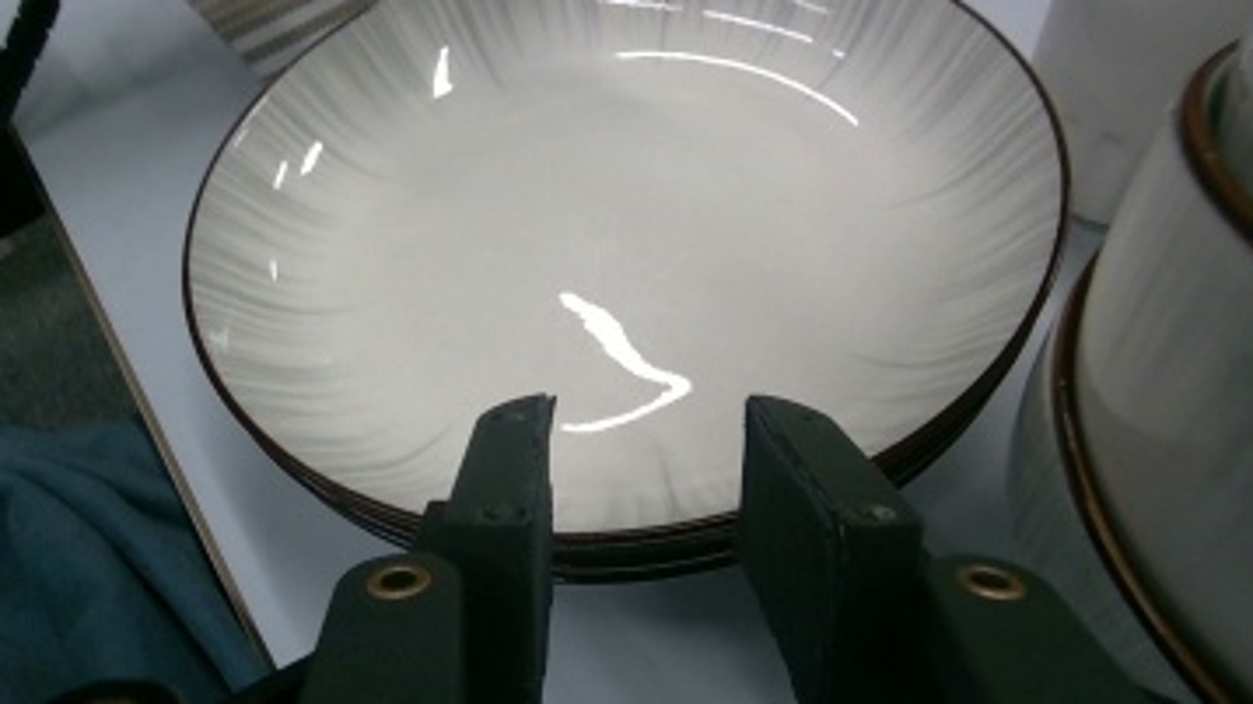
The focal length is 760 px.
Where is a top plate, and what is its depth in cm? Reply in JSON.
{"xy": [645, 208], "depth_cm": 20.7}
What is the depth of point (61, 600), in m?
0.190
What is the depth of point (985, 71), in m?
0.167
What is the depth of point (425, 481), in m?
0.160
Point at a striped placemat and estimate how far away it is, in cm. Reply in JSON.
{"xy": [274, 43], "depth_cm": 29.8}
